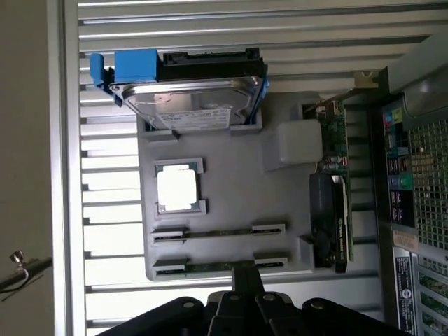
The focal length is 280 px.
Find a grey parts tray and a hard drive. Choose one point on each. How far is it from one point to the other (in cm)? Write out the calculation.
Grey parts tray: at (249, 218), depth ≈ 31.8 cm
Hard drive: at (180, 91), depth ≈ 18.2 cm
Difference in the image plane ≈ 12.2 cm
Depth difference = 31.8 - 18.2 = 13.6 cm
Straight-line distance = sqrt(difference in the image plane^2 + depth difference^2) = sqrt(12.2^2 + 13.6^2) = 18.3 cm
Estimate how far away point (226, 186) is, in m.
0.320
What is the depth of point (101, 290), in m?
0.323
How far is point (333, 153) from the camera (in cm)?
25.9
